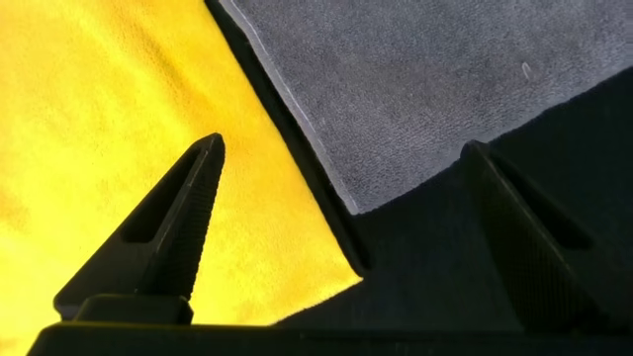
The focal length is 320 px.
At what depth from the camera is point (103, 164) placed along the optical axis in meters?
0.196

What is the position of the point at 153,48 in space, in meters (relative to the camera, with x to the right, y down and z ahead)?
(-0.089, -0.073, 0.181)

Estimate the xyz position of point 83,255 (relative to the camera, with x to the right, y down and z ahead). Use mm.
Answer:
(-149, 52, 208)

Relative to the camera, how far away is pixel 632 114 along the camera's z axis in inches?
7.19

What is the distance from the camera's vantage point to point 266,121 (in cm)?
19.0

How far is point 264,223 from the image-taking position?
0.666 feet

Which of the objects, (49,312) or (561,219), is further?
(49,312)

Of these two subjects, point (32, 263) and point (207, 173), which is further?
point (32, 263)

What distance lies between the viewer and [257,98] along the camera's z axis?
0.614 feet

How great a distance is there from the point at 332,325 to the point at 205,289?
0.089 meters

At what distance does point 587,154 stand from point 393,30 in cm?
14.0

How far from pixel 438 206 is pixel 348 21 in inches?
4.75

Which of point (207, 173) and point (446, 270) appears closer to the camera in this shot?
point (207, 173)

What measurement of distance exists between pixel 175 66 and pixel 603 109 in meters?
0.248

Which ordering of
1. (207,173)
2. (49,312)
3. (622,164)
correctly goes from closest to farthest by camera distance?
1. (207,173)
2. (622,164)
3. (49,312)

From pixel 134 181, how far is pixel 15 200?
7.8cm

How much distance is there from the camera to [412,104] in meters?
0.177

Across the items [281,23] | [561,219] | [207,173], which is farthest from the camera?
[281,23]

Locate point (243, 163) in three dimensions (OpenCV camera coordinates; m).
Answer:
(-0.041, -0.008, 0.195)

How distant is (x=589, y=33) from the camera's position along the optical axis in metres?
0.168

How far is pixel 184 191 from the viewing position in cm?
9.2

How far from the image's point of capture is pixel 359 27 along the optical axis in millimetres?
167

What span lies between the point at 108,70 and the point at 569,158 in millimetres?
277
